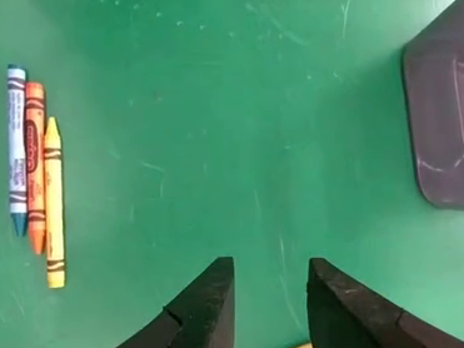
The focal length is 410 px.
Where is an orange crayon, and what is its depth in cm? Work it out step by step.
Position in the image: (35, 90)
Edges: (34, 83), (35, 253)
Span in the image = sqrt((35 - 34)**2 + (253 - 83)**2) = 170 px
Actual span ~ 9.2 cm
Distance = focal length * actual span / span in the image = 410 * 9.2 / 170 = 22.2 cm
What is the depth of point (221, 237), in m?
0.248
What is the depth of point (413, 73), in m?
0.270
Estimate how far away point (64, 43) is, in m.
0.230
